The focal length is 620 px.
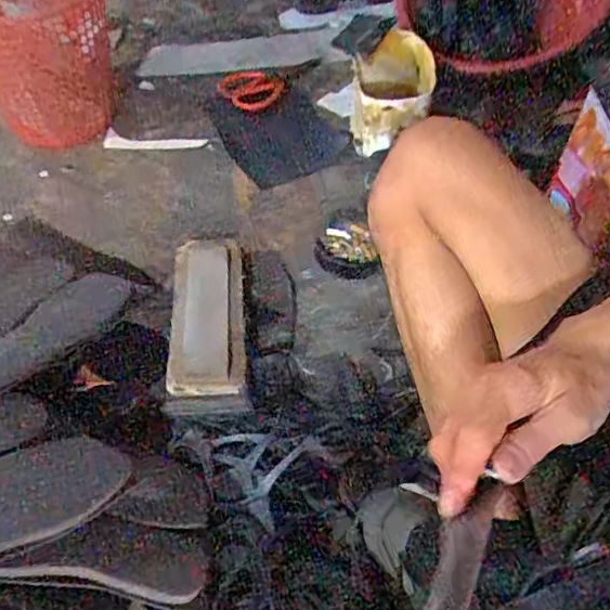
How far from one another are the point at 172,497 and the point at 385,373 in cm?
28.7

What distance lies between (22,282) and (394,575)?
0.539 m

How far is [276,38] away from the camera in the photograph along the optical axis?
3.732 feet

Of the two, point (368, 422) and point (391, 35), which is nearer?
point (368, 422)

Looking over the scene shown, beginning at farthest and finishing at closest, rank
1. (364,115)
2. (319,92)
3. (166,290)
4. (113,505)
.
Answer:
(319,92) → (364,115) → (166,290) → (113,505)

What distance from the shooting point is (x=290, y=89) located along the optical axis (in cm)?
102.7

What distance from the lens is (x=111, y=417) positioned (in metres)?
0.648

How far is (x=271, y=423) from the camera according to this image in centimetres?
67.9

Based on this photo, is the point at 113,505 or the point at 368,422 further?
the point at 368,422

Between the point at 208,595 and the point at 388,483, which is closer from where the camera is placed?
the point at 208,595

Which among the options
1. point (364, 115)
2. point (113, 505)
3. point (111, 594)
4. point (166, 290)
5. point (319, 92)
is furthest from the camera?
point (319, 92)

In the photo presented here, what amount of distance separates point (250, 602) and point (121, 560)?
4.72 inches

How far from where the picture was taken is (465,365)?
529 millimetres

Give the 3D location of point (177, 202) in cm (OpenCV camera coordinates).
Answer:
(-18.0, -14.5, 87.8)

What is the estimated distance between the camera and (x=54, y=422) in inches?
24.30

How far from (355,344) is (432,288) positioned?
23.8 centimetres

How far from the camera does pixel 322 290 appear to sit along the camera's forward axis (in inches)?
32.12

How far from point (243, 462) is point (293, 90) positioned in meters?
0.634

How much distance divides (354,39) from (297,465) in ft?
2.264

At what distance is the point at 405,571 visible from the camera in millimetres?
562

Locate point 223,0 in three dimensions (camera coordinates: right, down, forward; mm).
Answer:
(-126, -472, 969)

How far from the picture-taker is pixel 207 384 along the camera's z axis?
693 mm

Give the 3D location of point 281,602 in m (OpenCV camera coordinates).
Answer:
(-0.021, 0.262, 0.547)
